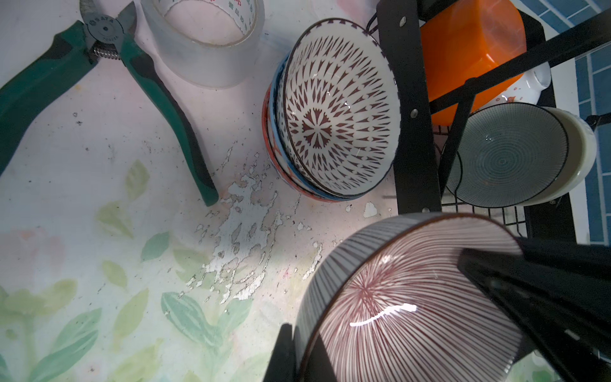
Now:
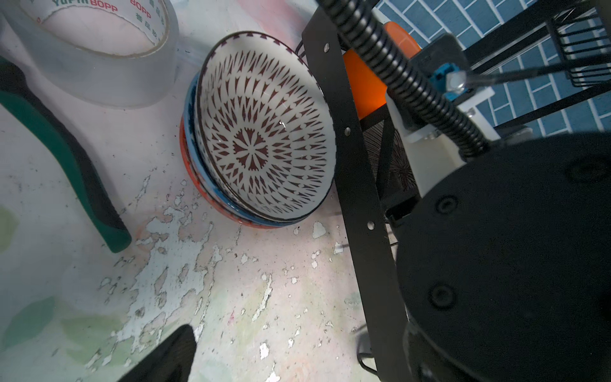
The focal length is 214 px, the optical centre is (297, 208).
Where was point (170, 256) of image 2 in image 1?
[244, 215]
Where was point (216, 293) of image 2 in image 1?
[276, 251]
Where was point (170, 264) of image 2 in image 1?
[243, 221]
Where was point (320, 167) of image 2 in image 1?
[381, 149]
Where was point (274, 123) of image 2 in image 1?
[340, 104]
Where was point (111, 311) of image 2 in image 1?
[202, 249]
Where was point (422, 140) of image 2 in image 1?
moved
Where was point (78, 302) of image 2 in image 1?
[182, 239]
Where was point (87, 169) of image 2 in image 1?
[192, 139]
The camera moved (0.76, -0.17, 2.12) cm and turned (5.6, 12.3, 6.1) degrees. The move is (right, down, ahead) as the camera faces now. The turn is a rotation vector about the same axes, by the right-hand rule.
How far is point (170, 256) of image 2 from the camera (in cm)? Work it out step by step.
Same point in image 1: (244, 215)
Lens distortion: small
Without the rotation = (244, 215) rotated by (-5.6, -12.3, -6.1) degrees = (193, 246)
Parallax in x = 193 - 170 = 23 px
Pixels from centre = 193 - 297 = -104 px
Depth = (focal length * move right - pixels from centre * move ahead) / parallax = (214 * 0.76 - (-104) * 2.12) / 23 = (162.64 - (-220.48)) / 23 = 383.12 / 23 = 16.7 cm
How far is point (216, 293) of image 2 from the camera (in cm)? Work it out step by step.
Same point in image 1: (276, 251)
Lens distortion: small
Without the rotation = (276, 251) rotated by (-5.6, -12.3, -6.1) degrees = (233, 280)
Parallax in x = 233 - 216 = 17 px
Pixels from centre = 233 - 297 = -64 px
Depth = (focal length * move right - pixels from centre * move ahead) / parallax = (214 * 0.76 - (-64) * 2.12) / 17 = (162.64 - (-135.68)) / 17 = 298.32 / 17 = 17.5 cm
